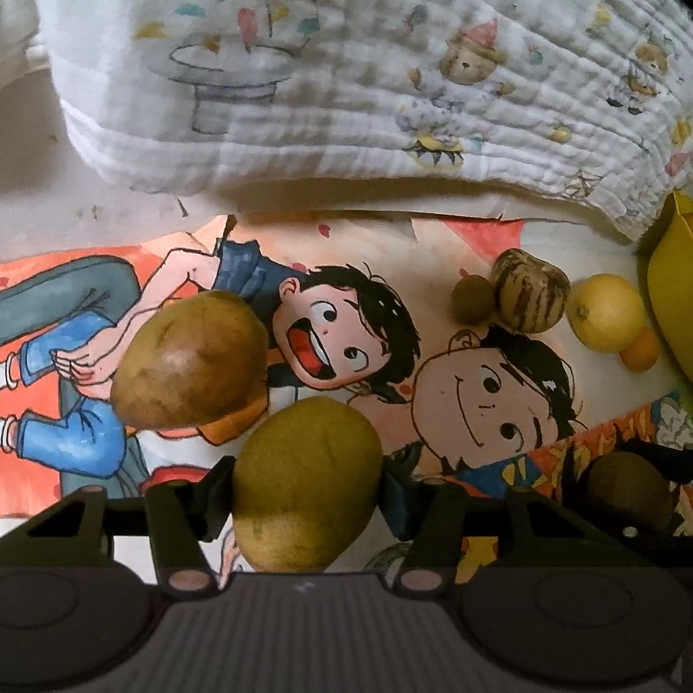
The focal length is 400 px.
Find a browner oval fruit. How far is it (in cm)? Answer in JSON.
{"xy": [189, 362], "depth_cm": 13.9}
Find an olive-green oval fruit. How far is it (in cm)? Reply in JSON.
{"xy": [307, 490], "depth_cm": 11.4}
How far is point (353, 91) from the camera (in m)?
0.107
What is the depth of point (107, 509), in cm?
8.5
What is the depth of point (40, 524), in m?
0.070
